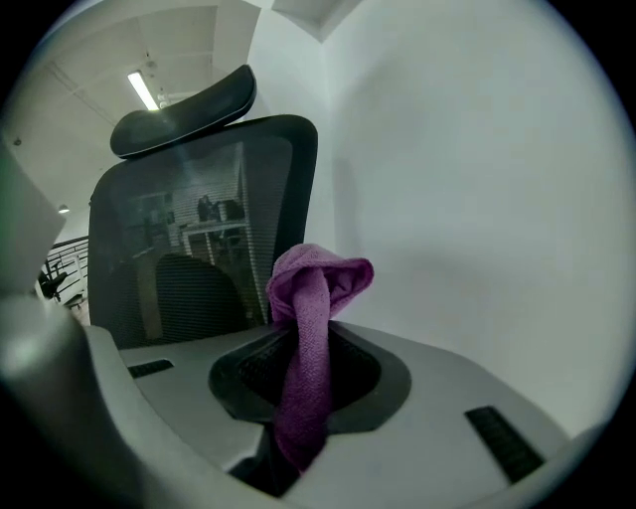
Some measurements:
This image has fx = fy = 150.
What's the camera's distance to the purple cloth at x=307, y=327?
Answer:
About 0.087 meters from the camera.
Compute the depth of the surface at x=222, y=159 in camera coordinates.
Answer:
Looks like 0.203 meters.
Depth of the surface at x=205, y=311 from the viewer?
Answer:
Close to 0.160 meters.
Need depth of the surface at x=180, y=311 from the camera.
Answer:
That's 0.154 meters.
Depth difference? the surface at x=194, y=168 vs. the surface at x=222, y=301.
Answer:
Roughly 0.031 meters farther from the camera.
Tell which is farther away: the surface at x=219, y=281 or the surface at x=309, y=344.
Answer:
The surface at x=219, y=281 is further away.
